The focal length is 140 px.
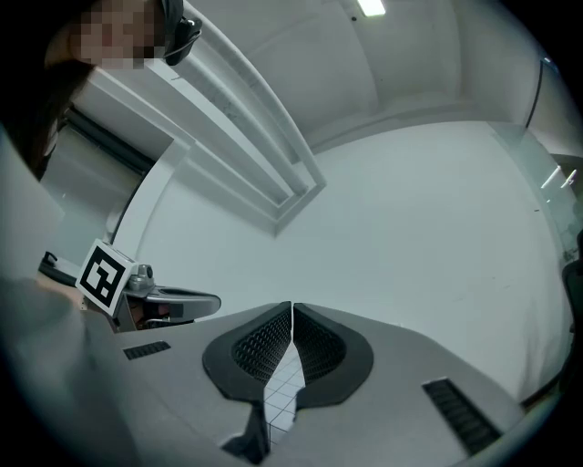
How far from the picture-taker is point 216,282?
0.730 meters

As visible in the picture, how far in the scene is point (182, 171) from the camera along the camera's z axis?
63.6 centimetres

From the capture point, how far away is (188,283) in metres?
0.589

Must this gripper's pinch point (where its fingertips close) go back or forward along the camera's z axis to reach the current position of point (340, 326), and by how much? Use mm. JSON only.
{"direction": "back", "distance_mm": 42}

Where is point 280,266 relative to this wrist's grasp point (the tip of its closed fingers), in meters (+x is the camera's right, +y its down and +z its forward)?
(-0.099, 0.225, 1.027)

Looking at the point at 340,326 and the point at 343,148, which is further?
the point at 343,148

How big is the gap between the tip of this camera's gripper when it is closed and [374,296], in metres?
0.818

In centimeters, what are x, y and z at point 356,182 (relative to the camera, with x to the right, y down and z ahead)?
(52.8, -42.0, 104.0)

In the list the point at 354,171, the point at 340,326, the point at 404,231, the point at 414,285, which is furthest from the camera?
the point at 354,171

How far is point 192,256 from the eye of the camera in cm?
64.0

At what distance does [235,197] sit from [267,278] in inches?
27.49

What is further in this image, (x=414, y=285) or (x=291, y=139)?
(x=291, y=139)

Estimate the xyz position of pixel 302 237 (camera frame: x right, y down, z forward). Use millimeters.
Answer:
(84, 32, 1124)

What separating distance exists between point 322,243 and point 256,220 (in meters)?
0.573

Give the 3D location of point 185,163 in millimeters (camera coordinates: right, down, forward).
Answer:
(-645, -421, 651)

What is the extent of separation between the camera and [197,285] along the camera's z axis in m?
0.626

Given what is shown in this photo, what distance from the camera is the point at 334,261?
35.68 inches

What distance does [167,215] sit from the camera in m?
0.551

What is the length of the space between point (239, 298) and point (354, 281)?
75.8 centimetres

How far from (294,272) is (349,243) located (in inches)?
18.14

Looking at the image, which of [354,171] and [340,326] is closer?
[340,326]

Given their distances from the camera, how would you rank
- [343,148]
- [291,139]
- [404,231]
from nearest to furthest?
[404,231] → [291,139] → [343,148]

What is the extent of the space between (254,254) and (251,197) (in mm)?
478

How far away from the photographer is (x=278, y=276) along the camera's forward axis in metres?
1.106

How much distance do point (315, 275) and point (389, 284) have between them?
478 mm

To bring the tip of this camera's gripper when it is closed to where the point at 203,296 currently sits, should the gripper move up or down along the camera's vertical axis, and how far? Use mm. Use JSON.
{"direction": "down", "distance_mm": 40}

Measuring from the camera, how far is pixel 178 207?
610mm
